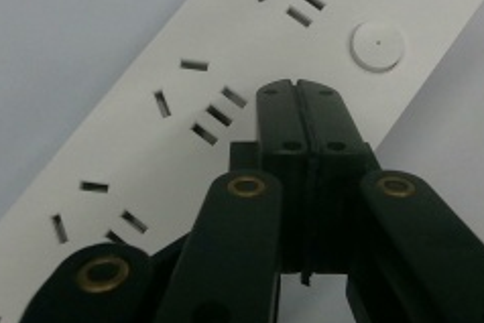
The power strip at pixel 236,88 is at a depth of 12 cm.
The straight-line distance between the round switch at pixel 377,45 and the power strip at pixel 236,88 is 4 cm.
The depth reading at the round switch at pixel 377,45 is 12 cm.
